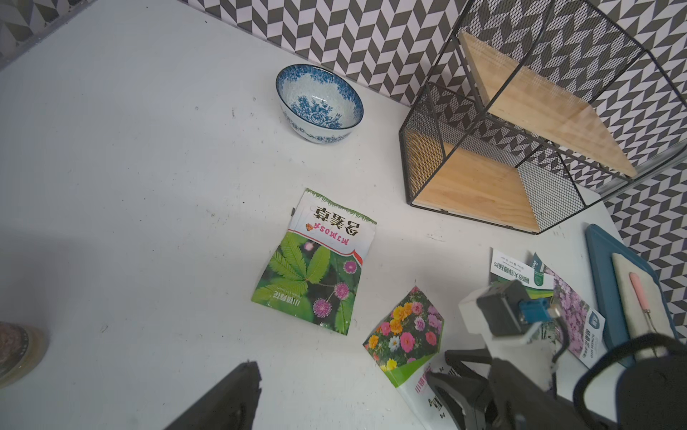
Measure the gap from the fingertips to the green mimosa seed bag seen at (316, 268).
Around 19.1cm to the green mimosa seed bag seen at (316, 268).

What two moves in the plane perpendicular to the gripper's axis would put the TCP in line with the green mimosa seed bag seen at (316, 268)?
To line the gripper up with the green mimosa seed bag seen at (316, 268) in its own frame, it should move 4.7cm left and 8.2cm down.

